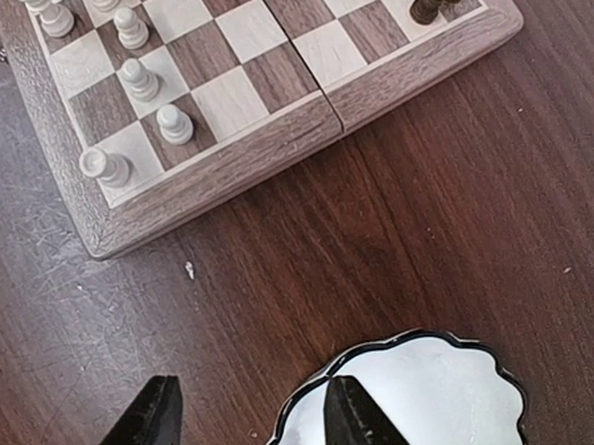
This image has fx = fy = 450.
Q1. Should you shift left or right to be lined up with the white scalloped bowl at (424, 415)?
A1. right

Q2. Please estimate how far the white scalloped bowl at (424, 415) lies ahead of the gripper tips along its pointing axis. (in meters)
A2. 0.062

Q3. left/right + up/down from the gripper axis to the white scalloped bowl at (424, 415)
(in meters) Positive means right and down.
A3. 0.090, 0.110

